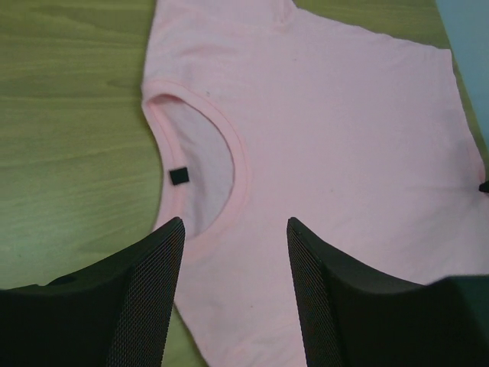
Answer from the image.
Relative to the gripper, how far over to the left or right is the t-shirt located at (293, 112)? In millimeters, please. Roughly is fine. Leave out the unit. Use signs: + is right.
66

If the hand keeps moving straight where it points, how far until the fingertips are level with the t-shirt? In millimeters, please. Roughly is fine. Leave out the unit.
237

